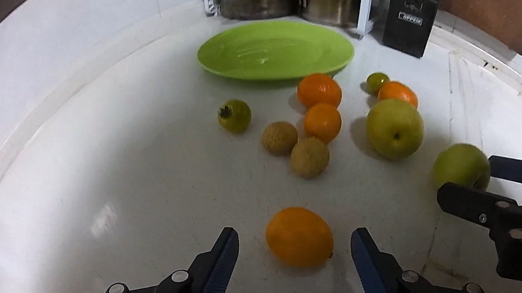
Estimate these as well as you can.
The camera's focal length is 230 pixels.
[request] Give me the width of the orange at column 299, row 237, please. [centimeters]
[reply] 4 centimeters.
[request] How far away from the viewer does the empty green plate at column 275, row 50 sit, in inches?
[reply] 12 inches.
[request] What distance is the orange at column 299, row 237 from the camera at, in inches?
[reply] 5 inches.
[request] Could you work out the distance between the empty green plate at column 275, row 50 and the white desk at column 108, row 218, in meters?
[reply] 0.30 meters.
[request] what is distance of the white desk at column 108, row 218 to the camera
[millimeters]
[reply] 143 millimeters.
